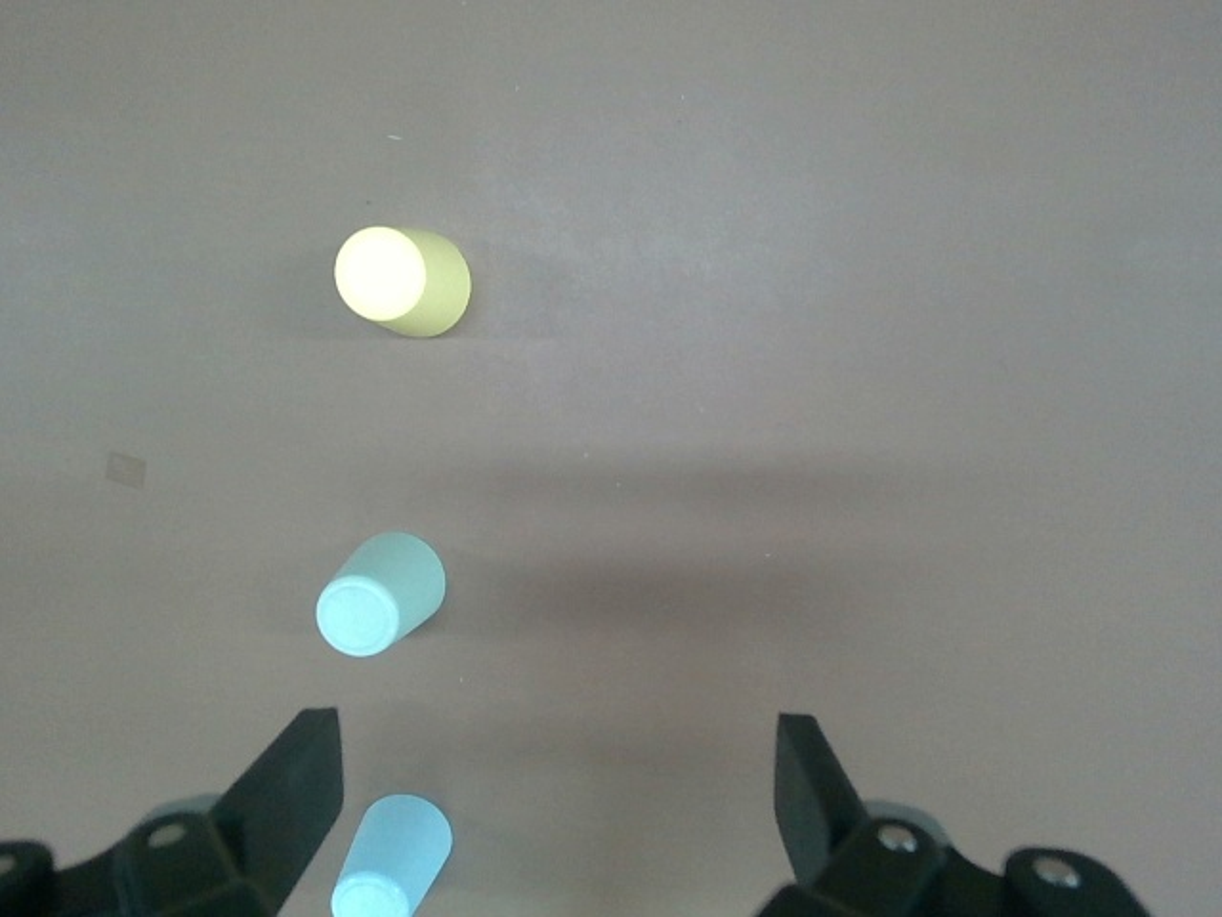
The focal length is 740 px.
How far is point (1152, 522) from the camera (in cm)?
53.6
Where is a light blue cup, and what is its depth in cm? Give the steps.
Location: (388, 591)
Opposite edges: (331, 645), (430, 546)
Size in pixels = √((430 − 331)² + (645 − 546)²) = 140 px
Real size ≈ 9.9 cm
Distance = focal length × real size / size in pixels = 740 × 9.9 / 140 = 52.3 cm
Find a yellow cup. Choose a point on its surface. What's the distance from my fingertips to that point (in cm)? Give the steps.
Where the fingertips would meet: pixel (567, 730), depth ≈ 16.4 cm
Yellow cup: pixel (405, 277), depth ≈ 44.9 cm
Forward = object depth − fingertip depth = 44.9 − 16.4 = 28.5 cm
Right of the fingertips ≈ -11.7 cm
Down from the fingertips ≈ -17.1 cm
Straight-line distance = √(forward² + right² + down²) = √(28.5² + (-11.7)² + (-17.1)²) = 35.2 cm
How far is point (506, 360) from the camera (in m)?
0.538
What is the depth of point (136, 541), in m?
0.570
